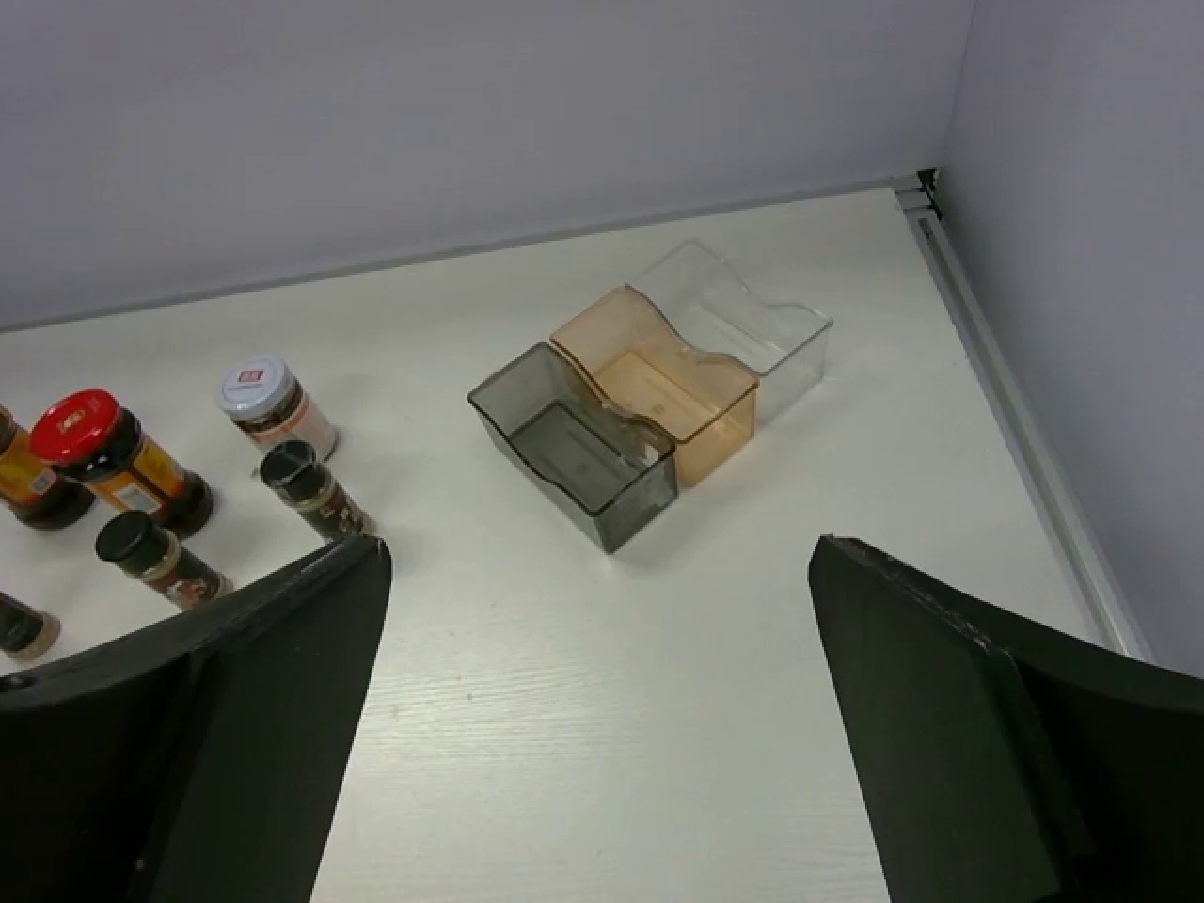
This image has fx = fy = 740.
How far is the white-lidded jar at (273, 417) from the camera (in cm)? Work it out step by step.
Actual span ≈ 5.6 cm
Edge pixels: (249, 437), (305, 392)
Span in pixels = √((305 - 249)² + (437 - 392)²) = 72 px
Depth = focal length × actual span / span in pixels = 740 × 5.6 / 72 = 57.6 cm
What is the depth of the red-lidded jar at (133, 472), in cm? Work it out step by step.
Actual span ≈ 14.3 cm
Edge pixels: (51, 407), (202, 526)
Span in pixels = √((202 - 51)² + (526 - 407)²) = 192 px
Depth = focal length × actual span / span in pixels = 740 × 14.3 / 192 = 55.1 cm
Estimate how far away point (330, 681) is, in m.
0.12
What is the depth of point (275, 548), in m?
0.60
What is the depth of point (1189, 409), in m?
0.42
